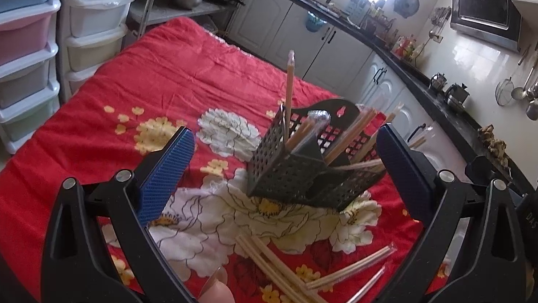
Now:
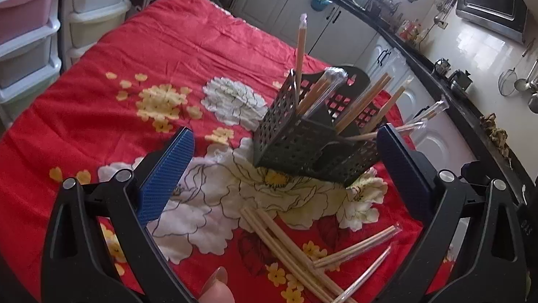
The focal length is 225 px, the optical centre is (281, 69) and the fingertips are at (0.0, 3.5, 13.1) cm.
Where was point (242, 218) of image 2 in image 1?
[237, 244]
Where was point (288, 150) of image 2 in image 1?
[281, 180]
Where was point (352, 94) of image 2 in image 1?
[342, 125]
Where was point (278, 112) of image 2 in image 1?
[269, 146]
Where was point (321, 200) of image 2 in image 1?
[314, 226]
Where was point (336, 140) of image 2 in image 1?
[327, 170]
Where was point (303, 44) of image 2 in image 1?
[291, 79]
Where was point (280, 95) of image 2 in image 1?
[271, 128]
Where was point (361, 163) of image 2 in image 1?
[353, 189]
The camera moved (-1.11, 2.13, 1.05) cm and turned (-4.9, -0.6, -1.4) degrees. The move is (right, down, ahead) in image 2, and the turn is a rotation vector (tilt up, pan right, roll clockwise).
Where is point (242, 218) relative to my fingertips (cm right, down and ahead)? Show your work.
Match in image 1: (237, 244)
Lens distortion: too large to triangulate
Depth ≈ 20.7 cm
Right of the camera ≈ -4.4 cm
Down from the camera ≈ 16.6 cm
Offset = (right, down, depth) - fingertips = (-4.4, 16.6, 20.7) - (0.0, 3.5, 13.1) = (-4.4, 13.1, 7.6) cm
Between the fingers? no
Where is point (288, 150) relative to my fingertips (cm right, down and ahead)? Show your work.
Match in image 1: (281, 180)
Lens distortion: small
Without the rotation = (281, 180) rotated by (4.9, 0.6, 1.4) degrees = (281, 157)
Disparity in x = 281 - 288 = -7 px, too small to triangulate
Depth ≈ 26.5 cm
Right of the camera ≈ 0.9 cm
Down from the camera ≈ 10.0 cm
Offset = (right, down, depth) - fingertips = (0.9, 10.0, 26.5) - (0.0, 3.5, 13.1) = (0.9, 6.5, 13.4) cm
Between the fingers? no
